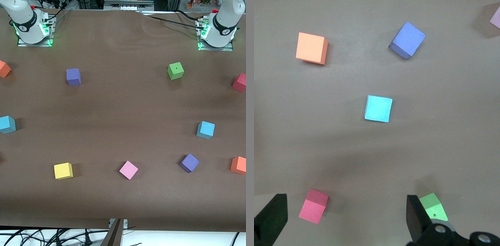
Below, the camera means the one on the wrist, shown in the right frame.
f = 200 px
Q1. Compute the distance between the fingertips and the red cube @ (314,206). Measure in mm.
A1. 443

